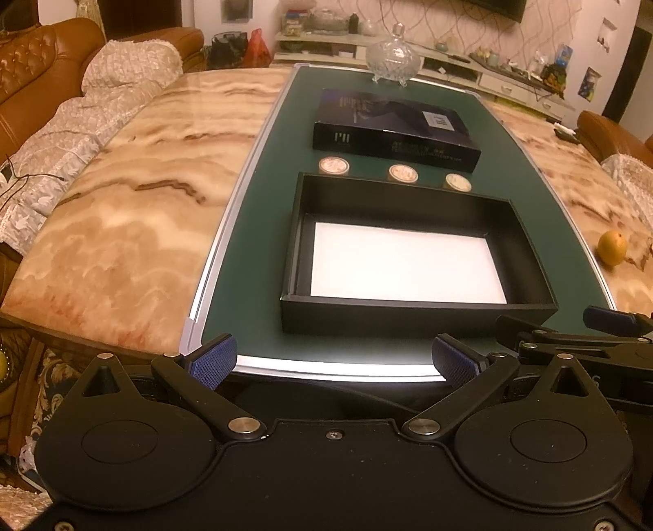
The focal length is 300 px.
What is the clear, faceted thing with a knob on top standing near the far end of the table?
A lidded glass jar

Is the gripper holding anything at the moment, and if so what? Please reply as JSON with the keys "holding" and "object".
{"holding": false, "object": null}

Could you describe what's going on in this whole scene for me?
A black gripper is pointed at a marble-patterned table with a dark green surface in the middle, where an open black box, a closed dark box and three small round items sit. A clear glass jar stands toward the far end and a round yellow item lies off to the right. Brown leather seats with pale lacy covers and a long, cluttered cabinet fill the room behind.

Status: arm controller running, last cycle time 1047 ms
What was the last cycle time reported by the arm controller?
The last cycle time was 1047 ms.

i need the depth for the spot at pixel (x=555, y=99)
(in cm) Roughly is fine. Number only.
176

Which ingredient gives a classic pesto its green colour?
Fresh basil

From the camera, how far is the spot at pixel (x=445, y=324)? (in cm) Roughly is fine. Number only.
26

